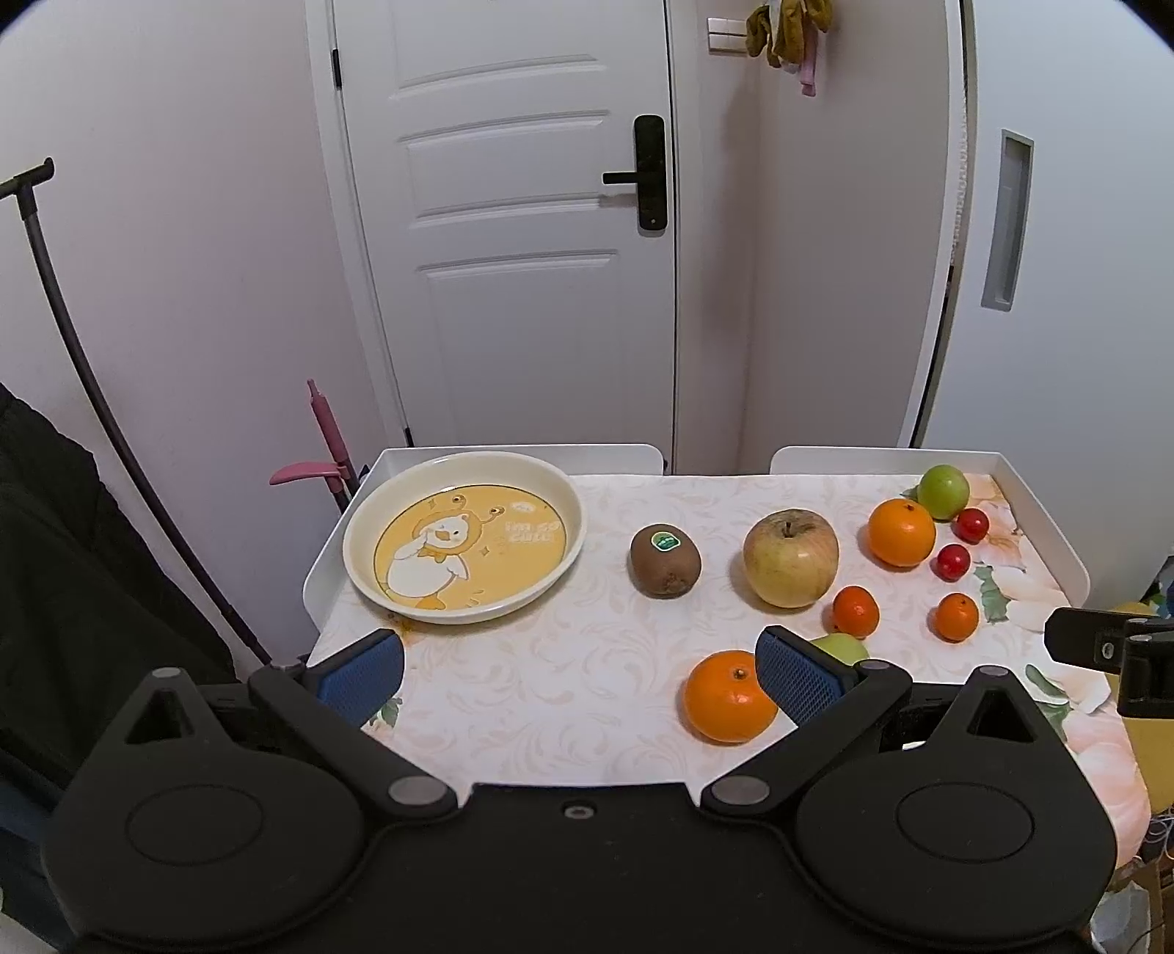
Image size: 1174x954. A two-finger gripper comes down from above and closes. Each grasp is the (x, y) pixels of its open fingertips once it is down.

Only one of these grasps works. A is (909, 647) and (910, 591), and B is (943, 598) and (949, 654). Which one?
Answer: B

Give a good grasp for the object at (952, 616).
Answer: [[922, 615], [982, 633]]

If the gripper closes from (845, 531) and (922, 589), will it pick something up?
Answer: No

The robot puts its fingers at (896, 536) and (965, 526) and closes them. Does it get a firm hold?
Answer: No

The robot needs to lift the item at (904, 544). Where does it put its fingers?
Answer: [[852, 528], [944, 550]]

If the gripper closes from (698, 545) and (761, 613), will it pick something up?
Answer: No

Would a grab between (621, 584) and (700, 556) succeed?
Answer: Yes

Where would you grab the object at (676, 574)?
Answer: [[616, 568], [712, 573]]

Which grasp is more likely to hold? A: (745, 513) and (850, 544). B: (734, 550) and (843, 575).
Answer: B

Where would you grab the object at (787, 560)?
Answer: [[732, 547], [846, 577]]

